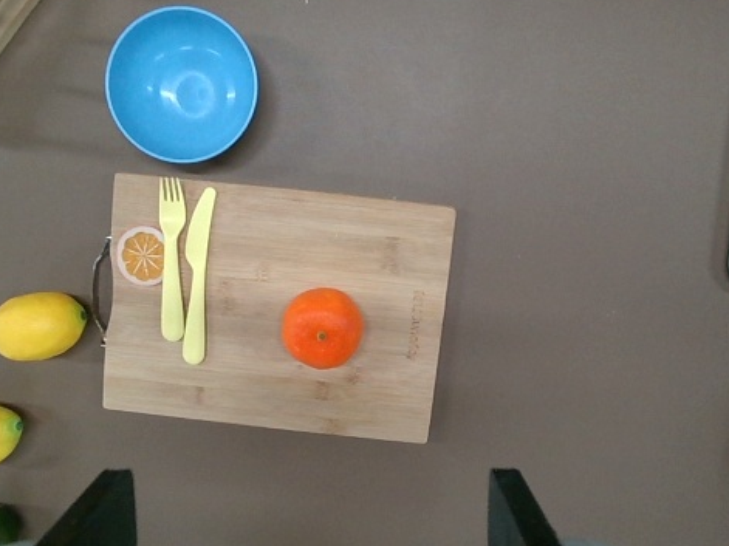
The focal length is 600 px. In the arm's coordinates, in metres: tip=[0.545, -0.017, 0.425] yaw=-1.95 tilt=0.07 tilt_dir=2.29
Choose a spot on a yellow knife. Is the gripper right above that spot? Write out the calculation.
Yellow knife: at (197, 245)
Going straight down, the gripper lands at: (354, 255)
Offset right in the picture ~ -0.151 m
Offset up in the picture ~ 0.013 m
Picture right, in the arm's axes = (cos(yaw), sin(yaw)) = (cos(-1.95), sin(-1.95)) = (-0.370, -0.929)
Picture up, in the arm's axes = (-sin(yaw), cos(yaw)) = (0.929, -0.370)
Move = offset right * picture right + offset up * picture up = -0.151 * (-0.370, -0.929) + 0.013 * (0.929, -0.370) = (0.068, 0.135) m
New position = tip + move = (0.545, -0.017) + (0.068, 0.135) = (0.613, 0.118) m
Length of the move = sqrt(0.068**2 + 0.135**2) = 0.151 m
Lined up (within 0.02 m)? 0.151 >= 0.02, so no
